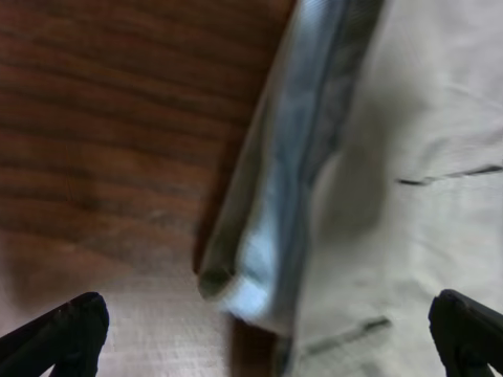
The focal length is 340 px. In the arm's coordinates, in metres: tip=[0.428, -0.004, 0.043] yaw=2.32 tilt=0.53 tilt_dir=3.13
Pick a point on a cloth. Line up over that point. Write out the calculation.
Cloth: at (454, 202)
Spot straight below the gripper: (221, 260)
Error right in the picture ~ 0.132 m
Error up in the picture ~ 0.020 m
Picture right, in the arm's axes = (cos(yaw), sin(yaw)) = (cos(2.32), sin(2.32)) = (-0.681, 0.732)
Picture up, in the arm's axes = (-sin(yaw), cos(yaw)) = (-0.732, -0.681)
Move = error right * picture right + error up * picture up = 0.132 * (-0.681, 0.732) + 0.020 * (-0.732, -0.681) = (-0.105, 0.083) m
New position = tip + move = (0.428, -0.004) + (-0.105, 0.083) = (0.323, 0.079) m
Length of the move = sqrt((-0.105)**2 + 0.083**2) = 0.134 m
Lined up to begin with (within 0.02 m)? 0.134 >= 0.02, so no
